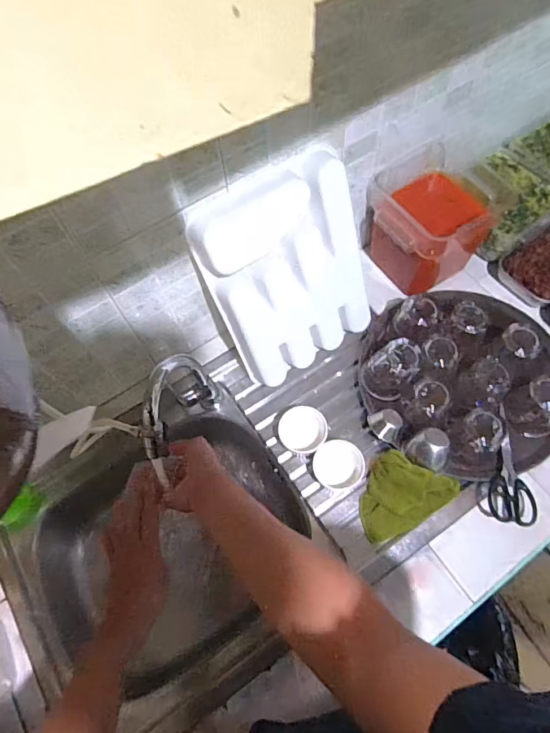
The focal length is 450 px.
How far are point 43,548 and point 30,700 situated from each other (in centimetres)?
20.9

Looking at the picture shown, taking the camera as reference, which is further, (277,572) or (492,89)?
(492,89)

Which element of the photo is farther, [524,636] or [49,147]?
[524,636]

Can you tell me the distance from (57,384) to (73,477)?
209 millimetres

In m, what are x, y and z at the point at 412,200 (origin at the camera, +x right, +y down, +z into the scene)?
(0.242, -0.292, 0.801)

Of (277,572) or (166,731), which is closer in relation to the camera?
(277,572)

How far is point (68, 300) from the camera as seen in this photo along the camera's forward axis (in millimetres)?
579

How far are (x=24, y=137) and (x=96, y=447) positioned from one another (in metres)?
0.74

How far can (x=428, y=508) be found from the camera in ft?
2.21

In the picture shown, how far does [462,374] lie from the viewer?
0.74m

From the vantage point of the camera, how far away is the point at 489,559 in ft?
2.08

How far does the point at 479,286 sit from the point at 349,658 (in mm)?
710

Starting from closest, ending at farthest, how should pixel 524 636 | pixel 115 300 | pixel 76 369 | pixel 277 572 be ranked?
1. pixel 277 572
2. pixel 115 300
3. pixel 76 369
4. pixel 524 636

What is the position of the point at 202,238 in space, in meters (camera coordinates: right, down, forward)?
(-0.093, -0.162, 0.577)

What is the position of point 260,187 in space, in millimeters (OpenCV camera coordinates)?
(-20, -234, 599)

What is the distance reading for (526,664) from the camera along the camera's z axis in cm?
103.6

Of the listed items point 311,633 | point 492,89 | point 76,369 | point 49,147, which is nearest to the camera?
point 49,147

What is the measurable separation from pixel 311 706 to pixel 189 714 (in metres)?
0.17

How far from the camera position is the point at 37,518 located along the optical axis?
2.414ft

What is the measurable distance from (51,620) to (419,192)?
928mm

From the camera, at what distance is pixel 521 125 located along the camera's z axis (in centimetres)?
89.7

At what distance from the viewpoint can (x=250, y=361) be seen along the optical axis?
2.393ft

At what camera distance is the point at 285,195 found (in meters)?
0.61
